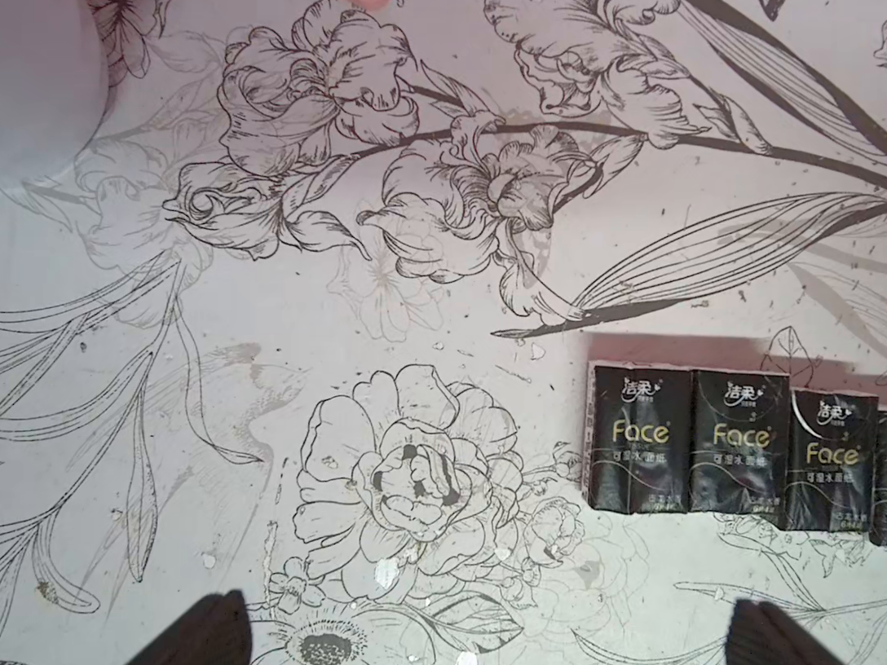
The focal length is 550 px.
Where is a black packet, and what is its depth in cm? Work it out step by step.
Location: (738, 401)
Opposite edges: (692, 440), (788, 445)
Span in the image = √((788 − 692)² + (445 − 440)²) = 96 px
Physical span ≈ 4.7 cm
Depth = focal length × physical span / span in the image = 550 × 4.7 / 96 = 26.9 cm
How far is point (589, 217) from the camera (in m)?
0.27
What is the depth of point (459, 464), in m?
0.26
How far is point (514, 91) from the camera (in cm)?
26.5
